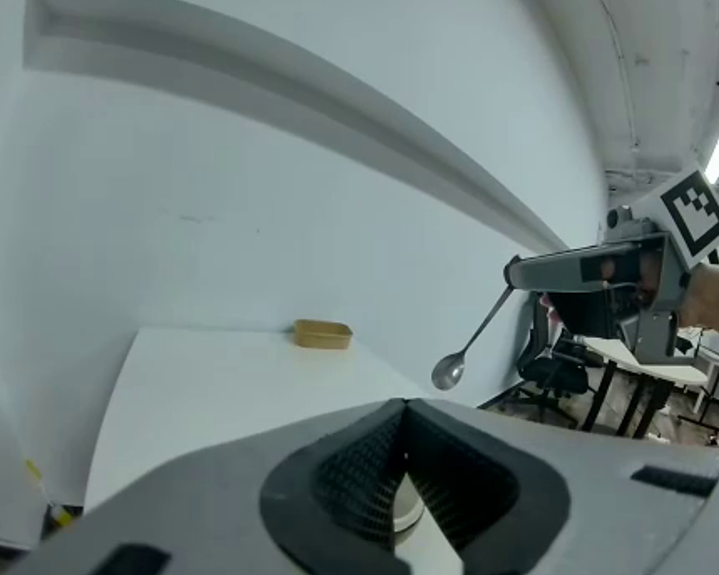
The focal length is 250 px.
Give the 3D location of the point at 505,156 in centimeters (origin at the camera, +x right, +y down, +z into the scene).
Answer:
(68.5, -63.7, 99.1)

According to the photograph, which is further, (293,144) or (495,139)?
(495,139)

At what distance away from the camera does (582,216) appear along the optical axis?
1.955 m

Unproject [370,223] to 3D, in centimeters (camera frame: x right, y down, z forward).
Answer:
(3.5, -22.2, 85.3)

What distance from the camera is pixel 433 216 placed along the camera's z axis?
1007 mm

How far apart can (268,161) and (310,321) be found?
19.03 inches

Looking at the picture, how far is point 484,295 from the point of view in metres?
1.389

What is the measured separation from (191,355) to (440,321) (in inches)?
40.86

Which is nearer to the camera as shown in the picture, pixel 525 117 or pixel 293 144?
pixel 293 144

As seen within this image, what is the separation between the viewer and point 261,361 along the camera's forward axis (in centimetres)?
57.4

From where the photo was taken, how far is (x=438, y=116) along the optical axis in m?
0.725

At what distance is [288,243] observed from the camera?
2.375ft

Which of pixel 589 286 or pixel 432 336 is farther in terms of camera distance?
pixel 432 336

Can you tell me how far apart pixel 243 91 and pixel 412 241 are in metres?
0.756

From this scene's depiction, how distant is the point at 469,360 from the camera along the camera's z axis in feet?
5.008

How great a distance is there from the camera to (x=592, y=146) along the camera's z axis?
1923 millimetres

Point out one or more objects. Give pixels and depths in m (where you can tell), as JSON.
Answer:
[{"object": "tabletop", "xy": [203, 388], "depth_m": 0.421}, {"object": "spoon", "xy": [477, 328]}, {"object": "small tan block", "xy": [320, 335], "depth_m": 0.715}]

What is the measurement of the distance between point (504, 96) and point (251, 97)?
1.117 meters
